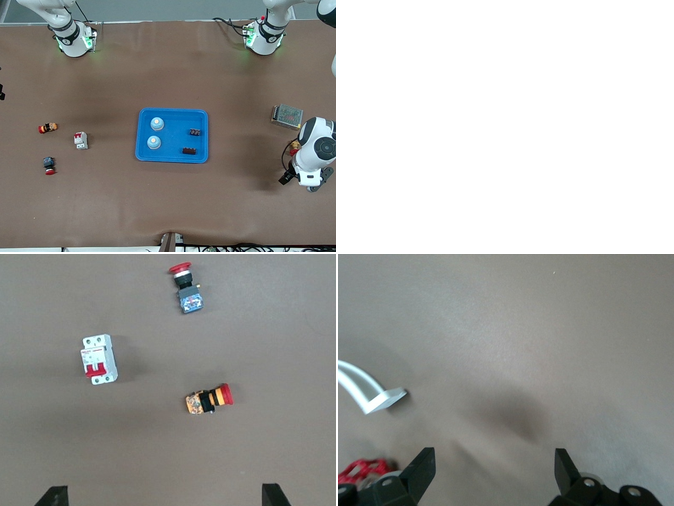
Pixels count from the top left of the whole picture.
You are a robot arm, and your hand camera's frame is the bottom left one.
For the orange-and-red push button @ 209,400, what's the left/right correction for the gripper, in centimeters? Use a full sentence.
The lateral move that lines the hand up with the orange-and-red push button @ 209,400 is 5.2 centimeters to the right.
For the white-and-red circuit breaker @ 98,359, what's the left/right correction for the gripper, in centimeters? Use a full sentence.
The lateral move that lines the hand up with the white-and-red circuit breaker @ 98,359 is 12.1 centimeters to the left.
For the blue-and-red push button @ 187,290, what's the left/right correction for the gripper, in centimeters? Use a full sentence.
The lateral move that lines the hand up with the blue-and-red push button @ 187,290 is 1.5 centimeters to the right.
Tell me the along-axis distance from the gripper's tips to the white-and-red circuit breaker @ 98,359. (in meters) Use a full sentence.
The fingertips would come level with the white-and-red circuit breaker @ 98,359 after a forward move of 0.349 meters.
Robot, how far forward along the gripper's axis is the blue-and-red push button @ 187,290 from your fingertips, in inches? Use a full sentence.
To be level with the blue-and-red push button @ 187,290, the gripper must still advance 15.1 inches.
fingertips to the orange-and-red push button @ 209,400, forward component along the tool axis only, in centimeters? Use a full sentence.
The remaining forward travel before the fingers are even with the orange-and-red push button @ 209,400 is 39.0 centimeters.
